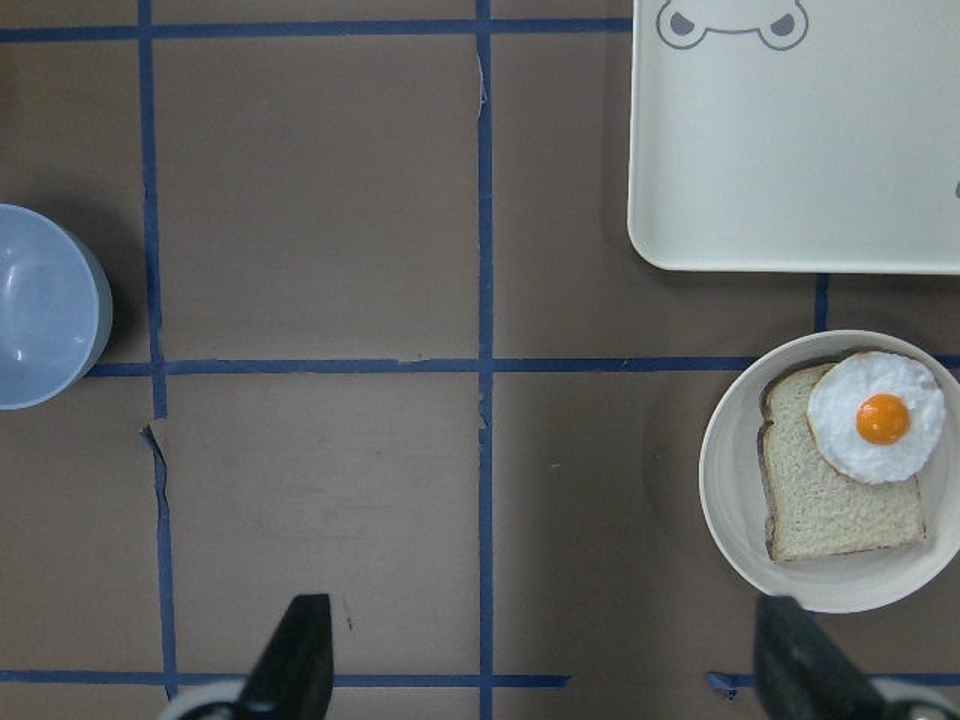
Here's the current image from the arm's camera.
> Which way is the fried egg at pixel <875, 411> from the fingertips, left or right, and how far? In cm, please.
Right 25.0 cm.
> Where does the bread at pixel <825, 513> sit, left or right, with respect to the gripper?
Right.
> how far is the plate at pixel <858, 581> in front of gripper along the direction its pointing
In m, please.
Around 0.323 m.
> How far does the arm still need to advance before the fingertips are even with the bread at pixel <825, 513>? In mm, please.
Around 321 mm.
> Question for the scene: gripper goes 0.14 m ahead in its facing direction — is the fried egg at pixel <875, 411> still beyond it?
Yes.
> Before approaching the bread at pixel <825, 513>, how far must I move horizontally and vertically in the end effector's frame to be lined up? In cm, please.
Right 22.4 cm, then down 8.5 cm.
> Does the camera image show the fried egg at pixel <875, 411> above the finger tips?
Yes.
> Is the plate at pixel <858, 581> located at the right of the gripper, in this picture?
Yes.
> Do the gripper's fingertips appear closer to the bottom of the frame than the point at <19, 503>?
Yes.
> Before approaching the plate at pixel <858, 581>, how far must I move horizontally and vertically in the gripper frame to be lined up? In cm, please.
Right 25.2 cm, then down 13.5 cm.
